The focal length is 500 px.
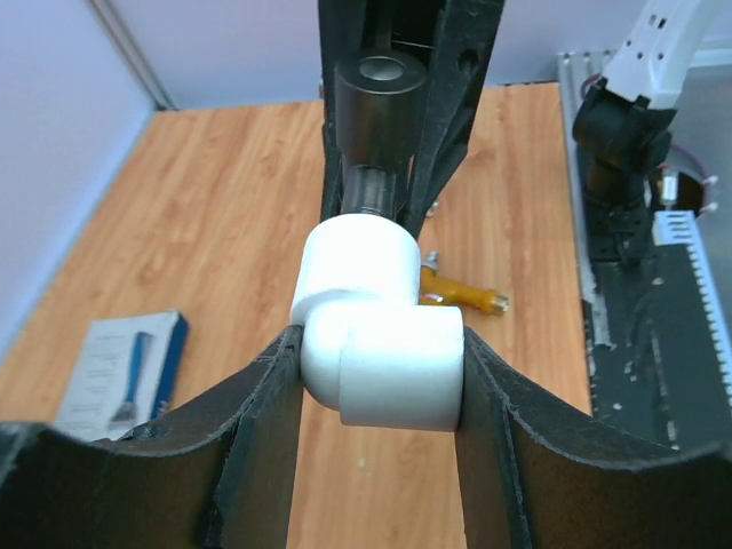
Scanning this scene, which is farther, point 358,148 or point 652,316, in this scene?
point 652,316

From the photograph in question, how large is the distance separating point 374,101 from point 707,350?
457 mm

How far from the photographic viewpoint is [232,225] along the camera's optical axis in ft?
2.296

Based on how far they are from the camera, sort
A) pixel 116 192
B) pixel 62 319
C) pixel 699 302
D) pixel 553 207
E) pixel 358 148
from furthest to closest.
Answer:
pixel 116 192, pixel 62 319, pixel 553 207, pixel 699 302, pixel 358 148

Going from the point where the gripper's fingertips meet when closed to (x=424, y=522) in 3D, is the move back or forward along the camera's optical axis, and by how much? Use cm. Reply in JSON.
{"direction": "forward", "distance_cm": 27.9}

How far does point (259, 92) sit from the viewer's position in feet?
3.019

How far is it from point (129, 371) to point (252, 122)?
46.7 cm

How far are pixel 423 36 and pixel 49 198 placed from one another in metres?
0.724

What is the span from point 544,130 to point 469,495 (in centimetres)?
66.4

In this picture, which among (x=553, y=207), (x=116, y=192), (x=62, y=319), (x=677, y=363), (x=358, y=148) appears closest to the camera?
(x=358, y=148)

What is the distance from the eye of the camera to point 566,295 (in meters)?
0.526

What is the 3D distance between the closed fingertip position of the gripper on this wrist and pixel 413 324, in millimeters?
27

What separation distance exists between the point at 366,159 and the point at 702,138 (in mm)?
631

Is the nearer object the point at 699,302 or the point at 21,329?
the point at 699,302

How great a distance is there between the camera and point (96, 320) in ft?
1.983

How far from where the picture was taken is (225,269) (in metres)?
0.655

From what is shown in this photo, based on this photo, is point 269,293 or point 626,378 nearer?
point 626,378

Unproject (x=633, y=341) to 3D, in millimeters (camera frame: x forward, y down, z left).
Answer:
(477, 66, -264)

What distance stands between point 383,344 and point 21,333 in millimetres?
716

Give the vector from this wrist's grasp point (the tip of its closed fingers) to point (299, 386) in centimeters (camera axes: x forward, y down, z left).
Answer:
(-2.2, 1.0, 2.1)

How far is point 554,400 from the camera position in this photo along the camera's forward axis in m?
0.091

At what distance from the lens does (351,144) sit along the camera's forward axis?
0.554ft

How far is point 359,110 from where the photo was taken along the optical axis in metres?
0.157

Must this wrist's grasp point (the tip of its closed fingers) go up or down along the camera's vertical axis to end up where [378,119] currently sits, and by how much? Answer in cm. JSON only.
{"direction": "up", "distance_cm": 6.8}

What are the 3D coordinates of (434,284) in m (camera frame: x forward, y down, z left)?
(0.543, 0.011, -0.075)

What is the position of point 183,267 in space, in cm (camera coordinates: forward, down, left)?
(67.3, -1.0, 24.4)

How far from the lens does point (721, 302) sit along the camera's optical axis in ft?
1.578
